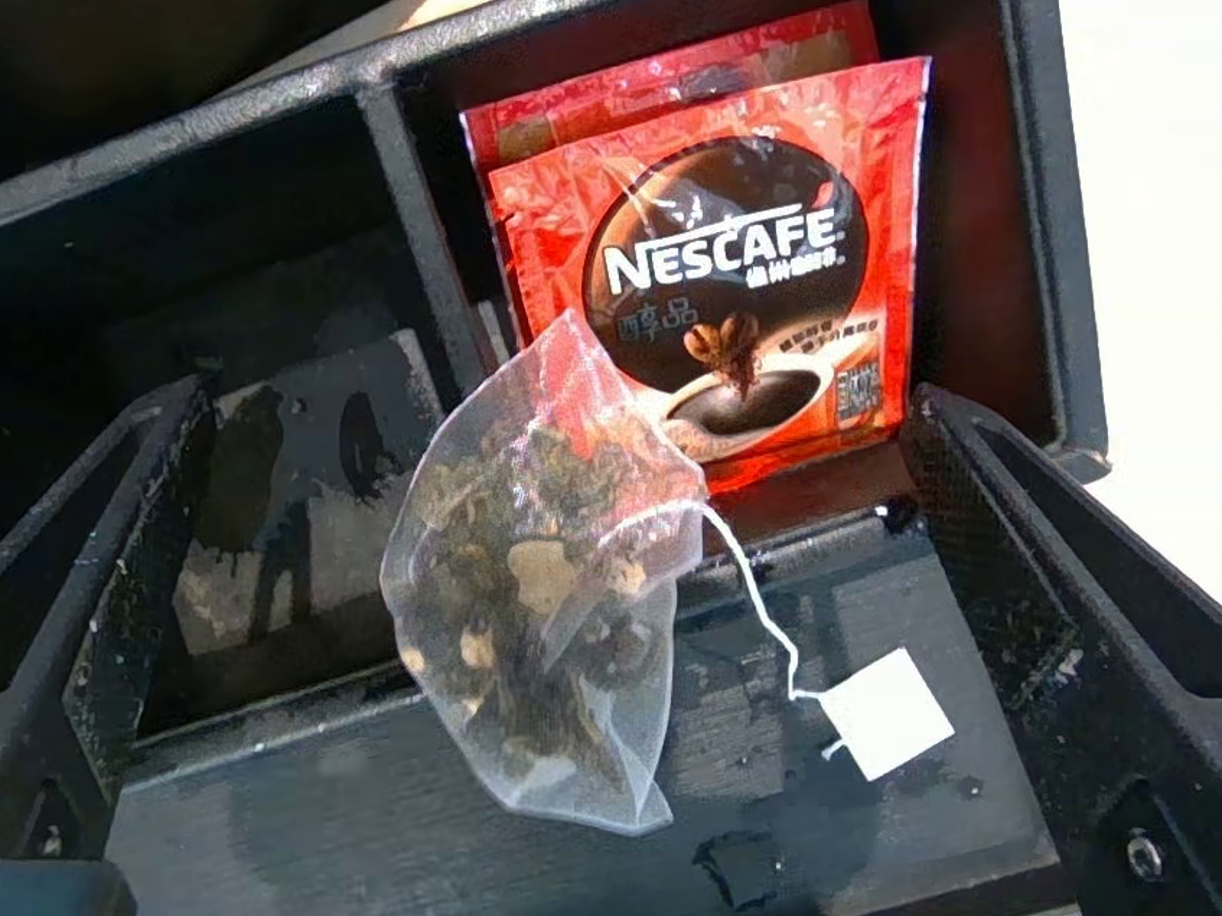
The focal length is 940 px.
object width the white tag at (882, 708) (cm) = 2.0
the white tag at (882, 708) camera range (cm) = 18.9
